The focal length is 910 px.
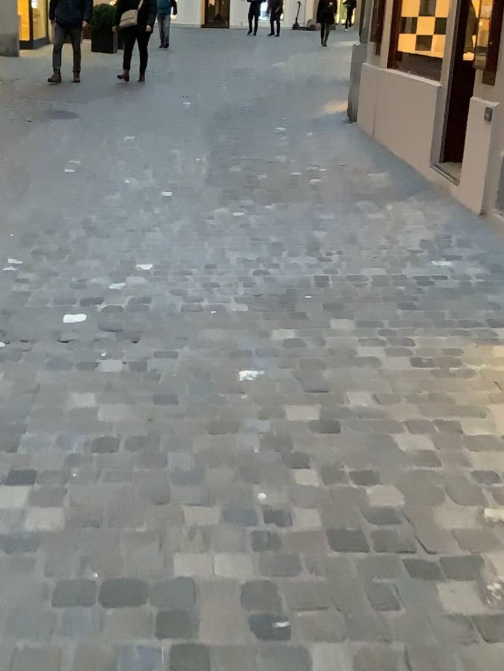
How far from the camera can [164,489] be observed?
8.05ft

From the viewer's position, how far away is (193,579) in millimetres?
2085

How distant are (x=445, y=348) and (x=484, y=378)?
0.92 ft

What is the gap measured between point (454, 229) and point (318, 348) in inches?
74.0

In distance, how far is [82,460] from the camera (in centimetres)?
260

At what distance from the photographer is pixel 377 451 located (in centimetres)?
267

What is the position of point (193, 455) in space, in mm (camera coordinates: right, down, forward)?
(-168, 346, 2634)

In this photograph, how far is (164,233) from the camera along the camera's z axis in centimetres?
483

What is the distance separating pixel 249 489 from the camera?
97.0 inches

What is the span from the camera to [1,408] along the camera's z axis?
2.89 m

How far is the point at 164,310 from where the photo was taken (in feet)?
12.4

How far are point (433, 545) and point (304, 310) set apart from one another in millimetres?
1682

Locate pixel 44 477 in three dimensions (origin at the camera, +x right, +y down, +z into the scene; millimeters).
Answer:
(-573, 390, 2497)

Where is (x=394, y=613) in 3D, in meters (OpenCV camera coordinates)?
(0.30, 0.59, 2.00)

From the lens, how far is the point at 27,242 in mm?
4634
